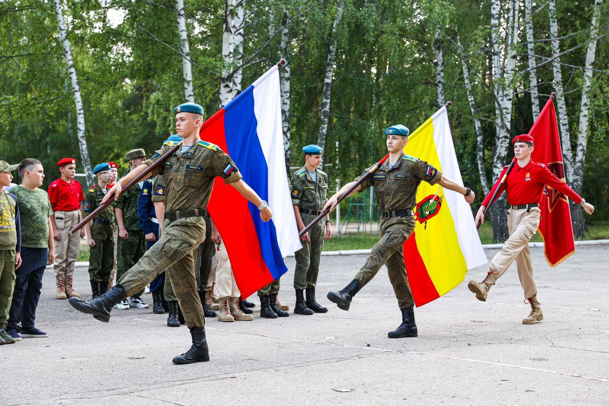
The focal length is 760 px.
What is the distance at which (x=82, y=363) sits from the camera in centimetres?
604

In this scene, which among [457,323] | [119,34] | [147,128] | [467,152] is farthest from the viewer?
[147,128]

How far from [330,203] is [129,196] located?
11.8ft

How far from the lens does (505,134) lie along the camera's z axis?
21172 mm

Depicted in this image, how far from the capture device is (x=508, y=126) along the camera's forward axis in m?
21.8

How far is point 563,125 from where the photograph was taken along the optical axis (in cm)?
2250

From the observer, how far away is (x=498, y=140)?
21562 mm

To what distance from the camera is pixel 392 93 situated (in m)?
23.7

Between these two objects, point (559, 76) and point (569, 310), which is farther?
point (559, 76)

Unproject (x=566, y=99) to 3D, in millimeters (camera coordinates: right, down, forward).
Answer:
(8683, -3424, 25234)

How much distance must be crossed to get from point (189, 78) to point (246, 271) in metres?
11.1

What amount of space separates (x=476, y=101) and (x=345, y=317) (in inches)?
726

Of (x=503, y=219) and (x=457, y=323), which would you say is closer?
(x=457, y=323)

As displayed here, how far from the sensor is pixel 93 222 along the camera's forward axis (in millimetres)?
10461

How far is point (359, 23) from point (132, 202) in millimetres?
13545

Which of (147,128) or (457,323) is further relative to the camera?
(147,128)

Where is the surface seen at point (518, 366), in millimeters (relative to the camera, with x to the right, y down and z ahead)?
(1624, 1242, 5777)

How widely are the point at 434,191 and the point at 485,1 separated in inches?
686

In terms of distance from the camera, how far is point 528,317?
8086 mm

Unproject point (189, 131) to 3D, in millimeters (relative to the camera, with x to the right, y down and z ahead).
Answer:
(-925, -577, 6141)

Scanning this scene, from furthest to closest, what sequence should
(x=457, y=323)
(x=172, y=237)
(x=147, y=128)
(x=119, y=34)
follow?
(x=147, y=128), (x=119, y=34), (x=457, y=323), (x=172, y=237)

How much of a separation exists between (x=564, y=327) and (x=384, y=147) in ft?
52.4

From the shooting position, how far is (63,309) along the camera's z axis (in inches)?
380
